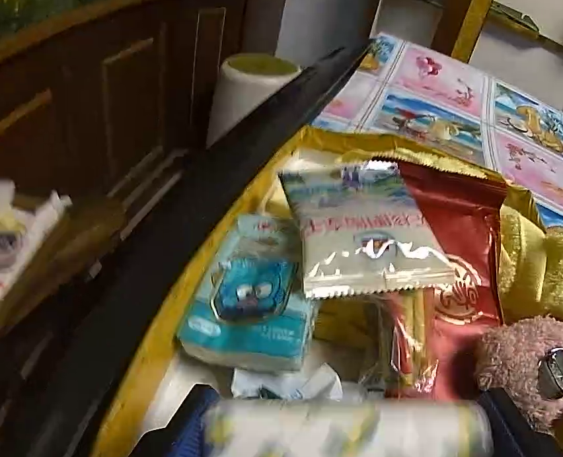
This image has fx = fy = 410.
1. How far does the spot at <29, 302> lie from the point of view of this shot? Use mm.
roughly 510 millimetres
2. Order the spot at <488, 152> and the spot at <499, 74> by distance to the camera: which is closest?
the spot at <488, 152>
3. How far does the camera sit from the spot at <478, 191>? Use mm.
roughly 219 millimetres
